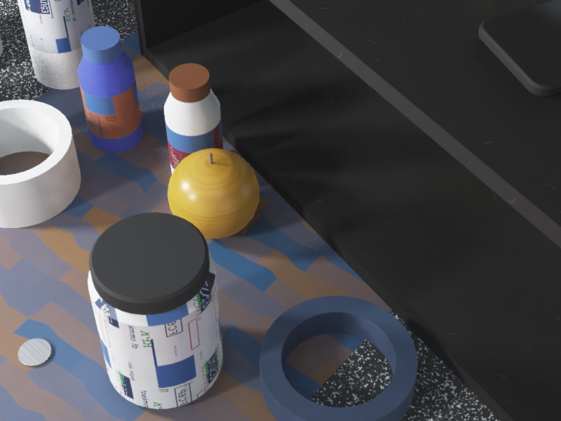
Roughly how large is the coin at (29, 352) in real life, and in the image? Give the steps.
Real size ≈ 2.3 cm
Opposite edges: (18, 352), (51, 352)
Size in pixels = 51 − 18 = 33 px
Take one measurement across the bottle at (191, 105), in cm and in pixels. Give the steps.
Real size ≈ 6.7 cm
Opposite edges: (186, 63), (197, 151)
Size in pixels = √((197 − 186)² + (151 − 63)²) = 89 px
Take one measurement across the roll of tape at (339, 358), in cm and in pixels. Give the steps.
Real size ≈ 10.4 cm
Opposite edges: (259, 358), (416, 358)
Size in pixels = 416 − 259 = 157 px
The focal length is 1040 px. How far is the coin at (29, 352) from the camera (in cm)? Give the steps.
Distance = focal length × real size ÷ size in pixels = 1040 × 2.3 ÷ 33 = 72.5 cm
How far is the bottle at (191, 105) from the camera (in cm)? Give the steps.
Distance = focal length × real size ÷ size in pixels = 1040 × 6.7 ÷ 89 = 78.3 cm
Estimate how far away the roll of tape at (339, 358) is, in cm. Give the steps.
Distance = focal length × real size ÷ size in pixels = 1040 × 10.4 ÷ 157 = 68.9 cm
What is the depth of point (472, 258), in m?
0.758
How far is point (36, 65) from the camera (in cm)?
90.4
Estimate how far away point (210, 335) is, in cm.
65.8
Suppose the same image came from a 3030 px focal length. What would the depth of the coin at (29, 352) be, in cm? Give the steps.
Distance = focal length × real size ÷ size in pixels = 3030 × 2.3 ÷ 33 = 211.2 cm
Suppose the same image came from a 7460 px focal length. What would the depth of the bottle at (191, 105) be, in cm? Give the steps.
Distance = focal length × real size ÷ size in pixels = 7460 × 6.7 ÷ 89 = 561.6 cm
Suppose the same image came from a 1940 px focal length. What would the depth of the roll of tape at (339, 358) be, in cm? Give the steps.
Distance = focal length × real size ÷ size in pixels = 1940 × 10.4 ÷ 157 = 128.5 cm
